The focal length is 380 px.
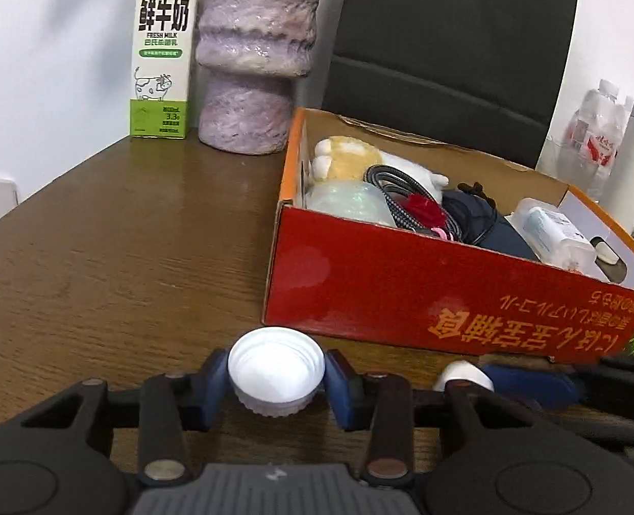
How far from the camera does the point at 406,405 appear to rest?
3.43 inches

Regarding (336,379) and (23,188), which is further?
(23,188)

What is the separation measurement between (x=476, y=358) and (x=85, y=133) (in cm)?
61.7

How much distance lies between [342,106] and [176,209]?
0.660 ft

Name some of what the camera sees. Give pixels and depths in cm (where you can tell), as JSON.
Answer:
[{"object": "water bottle", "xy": [594, 140]}, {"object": "brown table", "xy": [103, 255], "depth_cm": 21.5}, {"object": "purple vase", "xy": [256, 51], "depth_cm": 33.3}, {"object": "large white ribbed cap", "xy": [276, 372], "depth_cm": 14.0}, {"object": "milk carton", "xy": [162, 51], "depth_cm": 35.7}, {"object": "red cardboard box", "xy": [435, 301], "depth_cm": 17.8}]

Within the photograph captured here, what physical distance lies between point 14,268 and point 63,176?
0.487ft

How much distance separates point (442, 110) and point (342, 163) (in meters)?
0.174

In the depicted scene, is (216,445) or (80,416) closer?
(80,416)

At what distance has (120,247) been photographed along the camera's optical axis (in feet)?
0.741

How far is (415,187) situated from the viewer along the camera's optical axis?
295 mm

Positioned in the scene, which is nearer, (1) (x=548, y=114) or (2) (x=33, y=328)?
(2) (x=33, y=328)

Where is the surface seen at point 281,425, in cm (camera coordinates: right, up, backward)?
(-1.4, -7.0, -14.7)

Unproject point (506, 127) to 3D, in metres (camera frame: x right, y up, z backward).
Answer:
(0.209, 0.140, -0.360)

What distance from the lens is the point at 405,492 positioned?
0.055 metres

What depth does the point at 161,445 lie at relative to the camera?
0.064 metres

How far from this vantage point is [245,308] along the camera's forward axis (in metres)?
0.203

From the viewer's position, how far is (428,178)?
1.028 feet

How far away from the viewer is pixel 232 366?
139 mm
